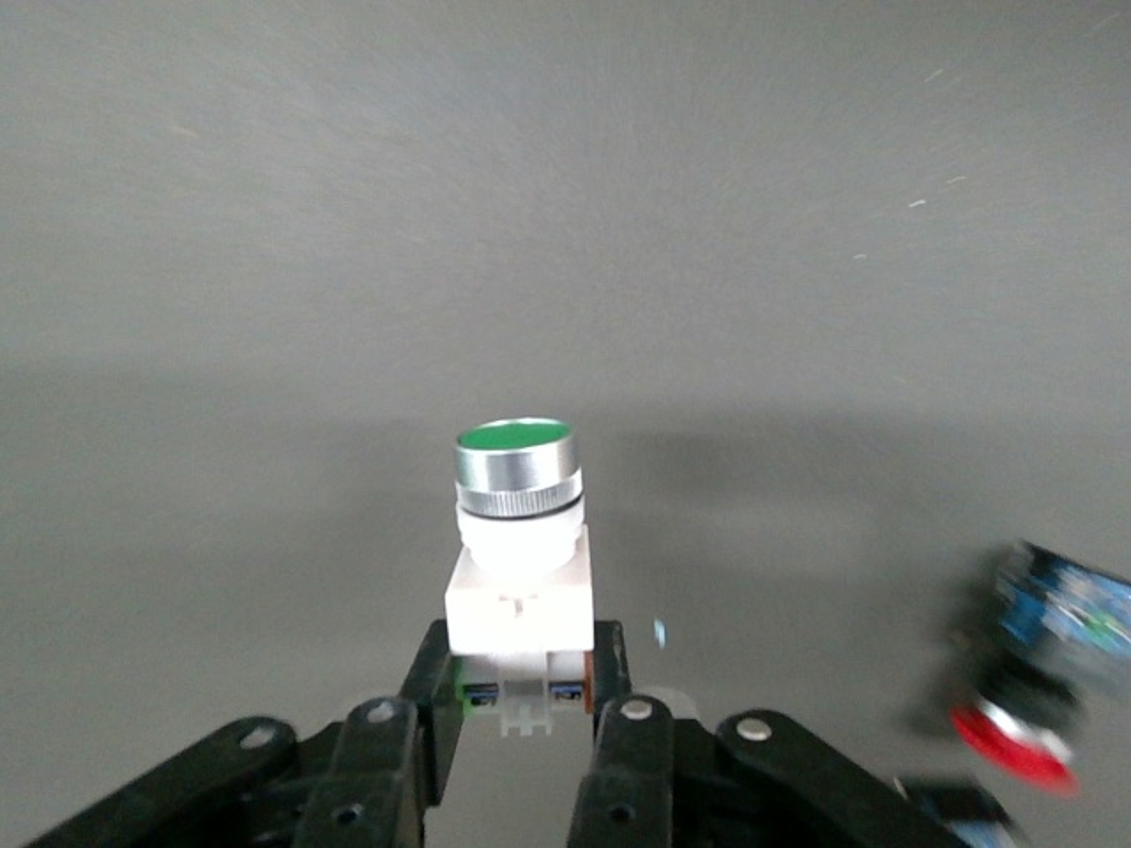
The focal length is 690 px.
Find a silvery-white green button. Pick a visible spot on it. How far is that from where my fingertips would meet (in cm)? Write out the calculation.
Where the fingertips would meet: at (527, 690), depth ≈ 16.4 cm
Silvery-white green button: at (516, 463), depth ≈ 14.1 cm
Forward = object depth - fingertip depth = 14.1 - 16.4 = -2.3 cm
Right of the fingertips ≈ -0.1 cm
Down from the fingertips ≈ -5.6 cm
Total distance = √(forward² + right² + down²) = √((-2.3)² + (-0.1)² + (-5.6)²) = 6.1 cm
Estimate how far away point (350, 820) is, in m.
0.085
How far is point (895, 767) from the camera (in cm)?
27.3
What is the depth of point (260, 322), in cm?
23.5
